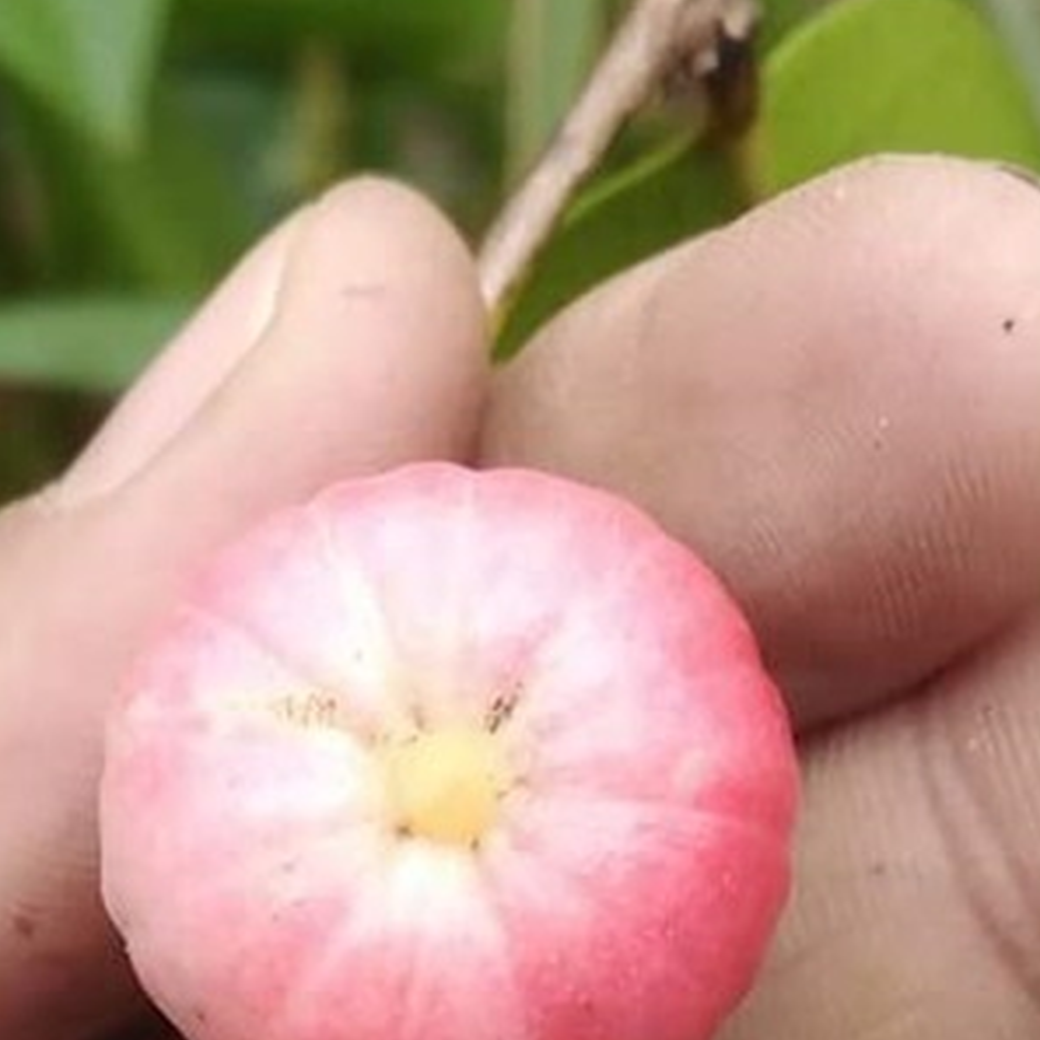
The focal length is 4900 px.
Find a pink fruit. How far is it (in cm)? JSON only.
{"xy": [453, 810], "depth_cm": 16.5}
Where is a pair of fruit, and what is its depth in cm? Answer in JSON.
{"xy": [411, 982], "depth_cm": 16.4}
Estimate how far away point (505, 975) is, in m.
0.164
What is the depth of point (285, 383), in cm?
19.2
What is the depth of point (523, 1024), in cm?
16.4
